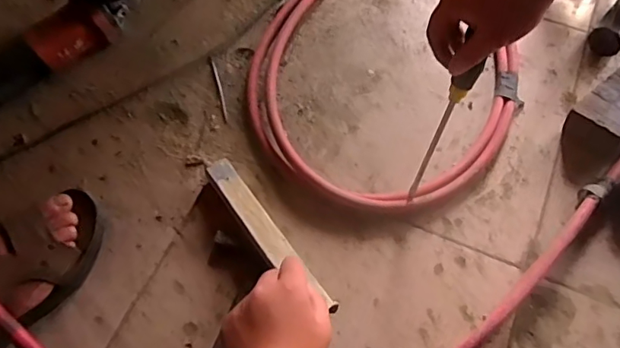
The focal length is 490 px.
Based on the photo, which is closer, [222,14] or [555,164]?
[555,164]

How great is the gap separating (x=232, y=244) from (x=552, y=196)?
396mm

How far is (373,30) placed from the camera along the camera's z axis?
726 mm

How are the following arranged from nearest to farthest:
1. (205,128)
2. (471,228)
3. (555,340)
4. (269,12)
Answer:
(555,340) → (471,228) → (205,128) → (269,12)

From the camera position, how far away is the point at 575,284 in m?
0.550

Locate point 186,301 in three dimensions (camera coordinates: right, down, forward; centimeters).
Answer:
(-13.6, 14.1, 56.7)

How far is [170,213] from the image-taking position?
0.615 m

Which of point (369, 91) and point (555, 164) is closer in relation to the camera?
point (555, 164)

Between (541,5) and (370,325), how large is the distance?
1.197 ft

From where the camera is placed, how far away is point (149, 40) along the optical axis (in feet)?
2.364

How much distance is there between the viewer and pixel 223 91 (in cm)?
68.8

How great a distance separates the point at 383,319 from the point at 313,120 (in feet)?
0.889

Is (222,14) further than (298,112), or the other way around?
(222,14)

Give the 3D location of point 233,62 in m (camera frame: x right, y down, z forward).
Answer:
(-0.107, -0.157, 0.708)

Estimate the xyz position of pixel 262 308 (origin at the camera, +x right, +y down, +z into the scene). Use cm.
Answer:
(-3.9, 11.3, 42.6)

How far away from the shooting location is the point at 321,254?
58.3 cm

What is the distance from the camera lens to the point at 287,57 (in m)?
0.712

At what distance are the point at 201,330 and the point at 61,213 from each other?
8.27 inches

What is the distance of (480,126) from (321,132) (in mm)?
215

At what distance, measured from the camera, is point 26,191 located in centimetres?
62.9

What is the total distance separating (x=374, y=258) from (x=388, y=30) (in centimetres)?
35.0

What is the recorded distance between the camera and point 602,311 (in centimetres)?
53.3

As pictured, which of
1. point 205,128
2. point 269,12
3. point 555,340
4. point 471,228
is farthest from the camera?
point 269,12
